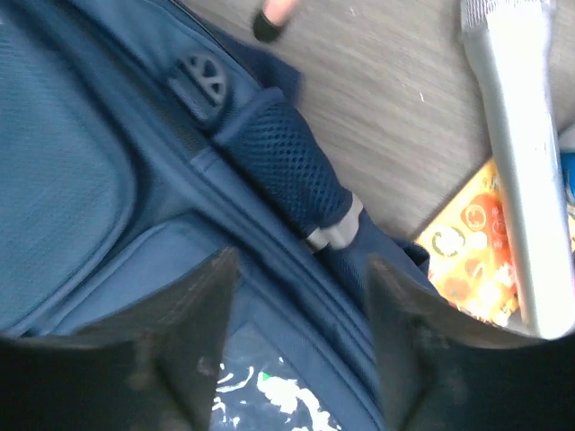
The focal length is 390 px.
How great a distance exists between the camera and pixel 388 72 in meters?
0.25

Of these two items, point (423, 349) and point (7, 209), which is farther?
point (7, 209)

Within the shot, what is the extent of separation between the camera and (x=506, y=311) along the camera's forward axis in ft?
0.83

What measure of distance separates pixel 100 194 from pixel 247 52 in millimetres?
119

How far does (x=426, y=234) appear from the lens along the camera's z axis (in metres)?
0.25

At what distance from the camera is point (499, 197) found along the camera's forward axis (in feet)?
0.80

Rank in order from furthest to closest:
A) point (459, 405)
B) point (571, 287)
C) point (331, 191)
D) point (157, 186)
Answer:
point (571, 287) → point (157, 186) → point (331, 191) → point (459, 405)

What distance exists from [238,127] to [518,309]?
0.720 feet

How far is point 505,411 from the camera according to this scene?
0.168 ft

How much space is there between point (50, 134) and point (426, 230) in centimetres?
22.0

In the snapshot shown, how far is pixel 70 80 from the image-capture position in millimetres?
184

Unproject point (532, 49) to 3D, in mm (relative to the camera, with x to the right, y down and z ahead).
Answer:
(132, -89, 202)

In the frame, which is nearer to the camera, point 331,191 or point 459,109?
point 331,191

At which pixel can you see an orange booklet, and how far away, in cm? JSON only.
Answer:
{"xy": [471, 256], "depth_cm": 25.0}

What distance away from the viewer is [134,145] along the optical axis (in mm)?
187

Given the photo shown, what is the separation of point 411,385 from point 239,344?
0.378 feet

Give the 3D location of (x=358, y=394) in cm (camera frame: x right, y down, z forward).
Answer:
(3.3, 8.4, 18.0)

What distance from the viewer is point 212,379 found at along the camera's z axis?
11.7 cm
